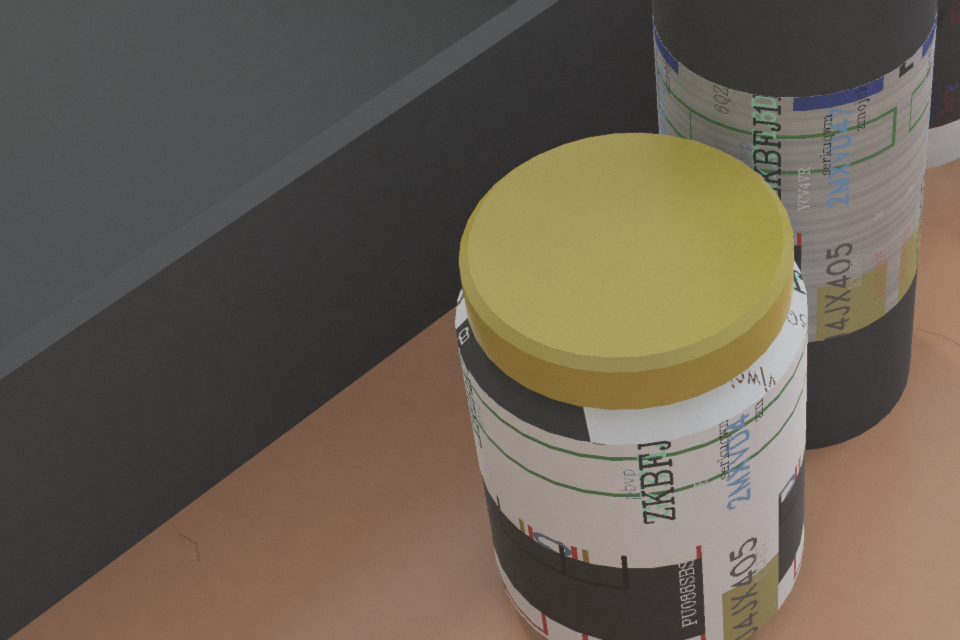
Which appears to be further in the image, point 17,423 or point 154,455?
point 154,455

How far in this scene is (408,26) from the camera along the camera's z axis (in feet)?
1.993

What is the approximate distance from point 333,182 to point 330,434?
71mm

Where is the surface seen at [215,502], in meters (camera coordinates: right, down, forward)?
(-0.066, 0.046, 0.492)

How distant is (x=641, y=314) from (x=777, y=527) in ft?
0.239

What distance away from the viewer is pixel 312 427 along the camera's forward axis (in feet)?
1.658

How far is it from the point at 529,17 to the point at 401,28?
0.124 metres

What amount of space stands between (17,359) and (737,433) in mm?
158

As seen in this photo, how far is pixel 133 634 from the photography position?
1.534 feet

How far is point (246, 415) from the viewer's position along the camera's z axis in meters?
0.490

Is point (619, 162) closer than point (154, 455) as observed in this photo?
Yes

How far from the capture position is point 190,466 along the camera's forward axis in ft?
1.592

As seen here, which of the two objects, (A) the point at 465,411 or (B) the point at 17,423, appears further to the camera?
(A) the point at 465,411

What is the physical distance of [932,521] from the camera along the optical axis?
0.464m

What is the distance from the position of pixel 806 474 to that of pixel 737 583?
0.063m

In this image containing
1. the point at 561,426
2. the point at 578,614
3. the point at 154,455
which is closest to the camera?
the point at 561,426

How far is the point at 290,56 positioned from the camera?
604 mm

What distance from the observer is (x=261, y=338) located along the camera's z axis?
1.573ft

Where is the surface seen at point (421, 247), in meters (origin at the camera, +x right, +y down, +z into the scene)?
(-0.015, -0.019, 0.505)

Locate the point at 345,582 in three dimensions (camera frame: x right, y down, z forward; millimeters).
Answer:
(-32, 63, 471)

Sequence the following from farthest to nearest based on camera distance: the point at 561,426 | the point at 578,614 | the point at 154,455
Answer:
the point at 154,455
the point at 578,614
the point at 561,426

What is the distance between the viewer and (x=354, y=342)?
506 mm

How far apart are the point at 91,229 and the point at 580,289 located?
0.730 ft
